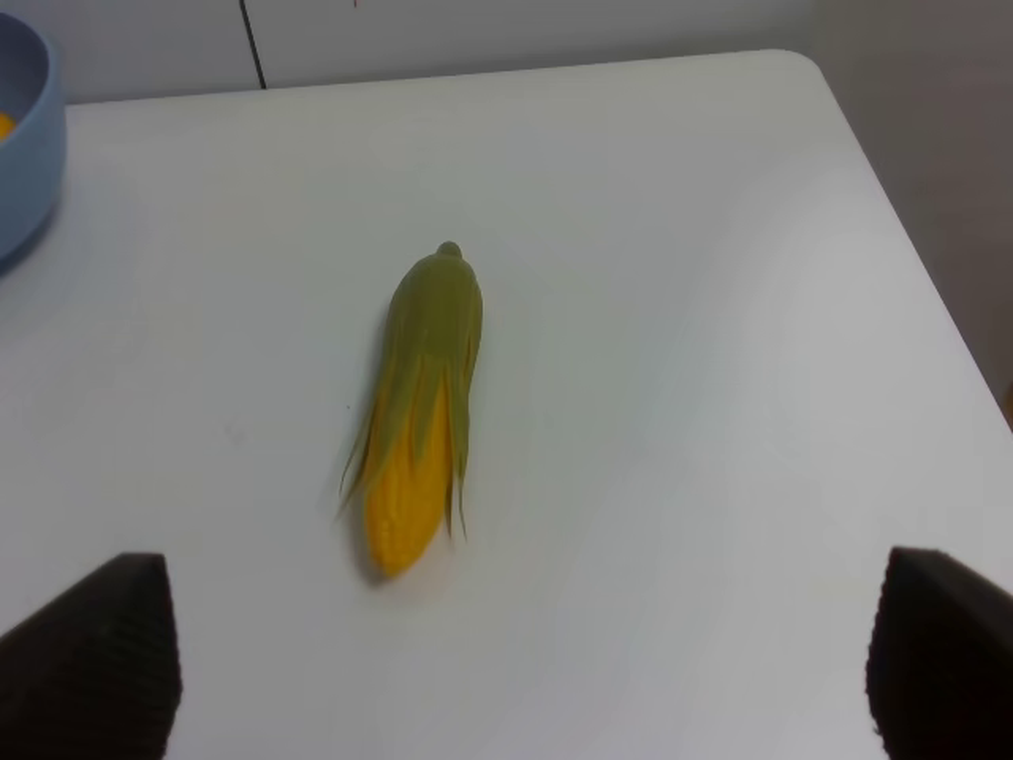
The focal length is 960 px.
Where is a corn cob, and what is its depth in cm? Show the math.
Location: (421, 412)
Edges: (369, 407), (470, 415)
Size in the image = sqrt((470 - 369)^2 + (415 - 407)^2) = 101 px
Physical size: about 4.9 cm
Distance from the camera = focal length * physical size / size in the image = 960 * 4.9 / 101 = 46.6 cm
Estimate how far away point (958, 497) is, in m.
0.46
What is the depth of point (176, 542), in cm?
45.1
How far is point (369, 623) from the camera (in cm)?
42.2
